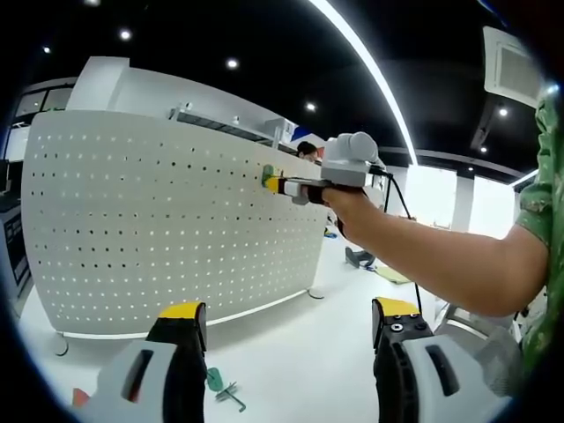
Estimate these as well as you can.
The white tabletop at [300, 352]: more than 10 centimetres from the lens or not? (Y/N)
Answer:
Y
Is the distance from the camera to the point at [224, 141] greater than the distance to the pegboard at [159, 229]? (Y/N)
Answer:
Y
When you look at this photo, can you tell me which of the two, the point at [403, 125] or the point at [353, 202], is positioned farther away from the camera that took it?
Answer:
the point at [403, 125]
